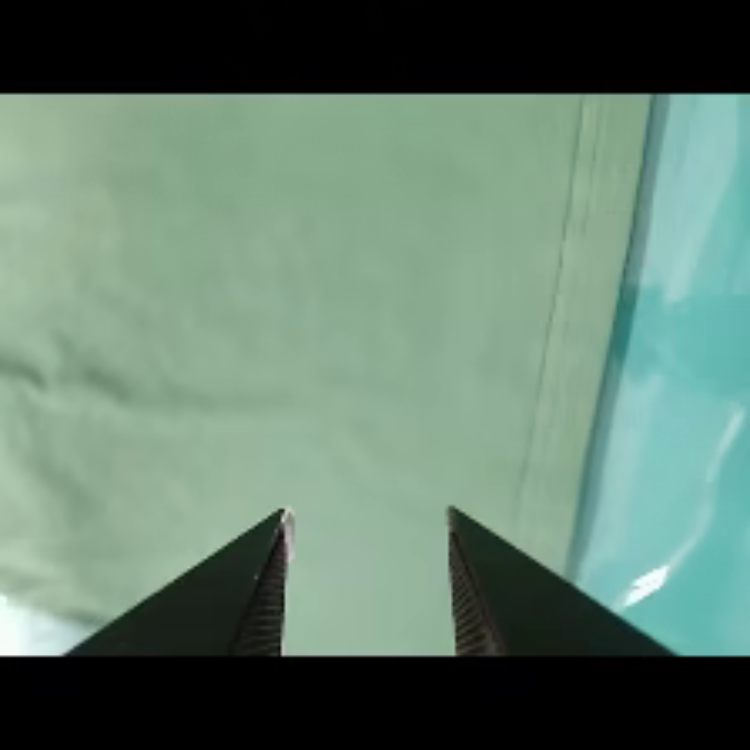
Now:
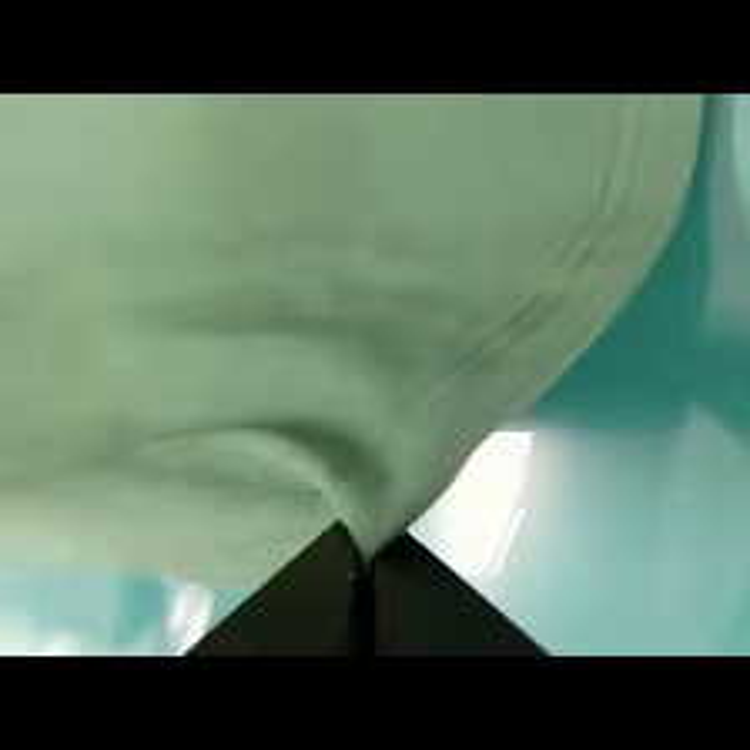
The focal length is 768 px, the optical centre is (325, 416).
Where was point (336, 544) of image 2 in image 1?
on the gripper
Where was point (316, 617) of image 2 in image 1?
on the gripper
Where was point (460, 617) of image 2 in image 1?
on the gripper
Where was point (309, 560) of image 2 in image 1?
on the gripper
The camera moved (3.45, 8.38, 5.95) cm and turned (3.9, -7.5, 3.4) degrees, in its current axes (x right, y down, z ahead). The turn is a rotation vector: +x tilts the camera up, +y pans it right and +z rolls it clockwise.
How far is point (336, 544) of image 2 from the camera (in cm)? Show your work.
In image 1: it moves with the camera, so can't triangulate
Estimated depth ≈ 14.7 cm
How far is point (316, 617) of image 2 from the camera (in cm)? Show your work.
In image 1: it moves with the camera, so can't triangulate
Estimated depth ≈ 11.5 cm
